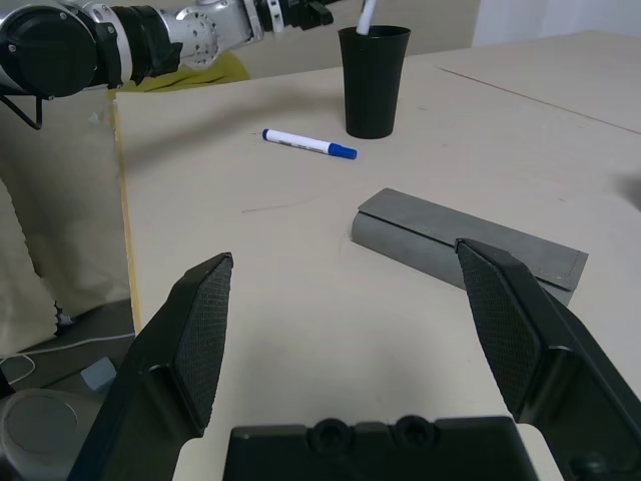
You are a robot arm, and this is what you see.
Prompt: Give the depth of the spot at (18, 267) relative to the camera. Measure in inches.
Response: Roughly 39.7 inches.

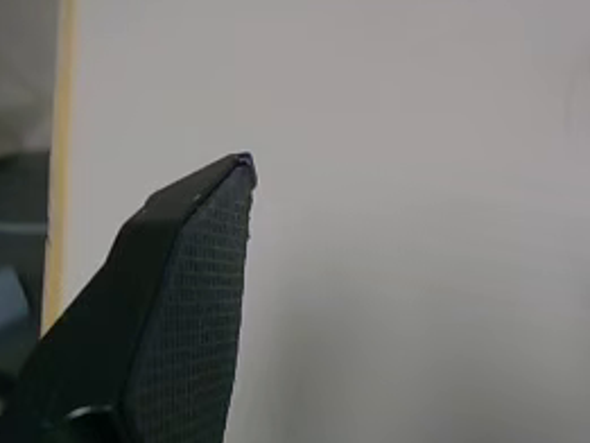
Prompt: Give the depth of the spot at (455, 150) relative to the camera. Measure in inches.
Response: Roughly 10.3 inches.

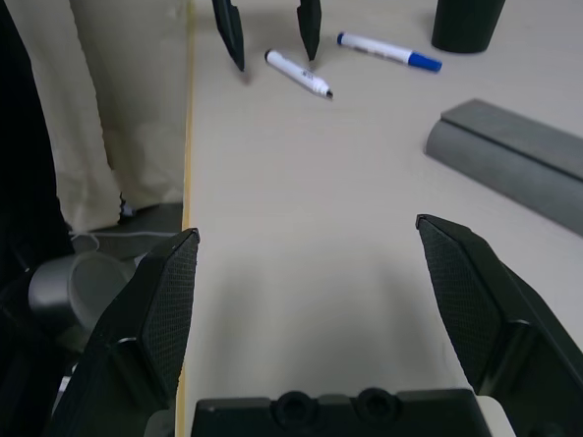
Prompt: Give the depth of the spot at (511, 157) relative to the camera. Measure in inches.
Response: Roughly 9.1 inches.

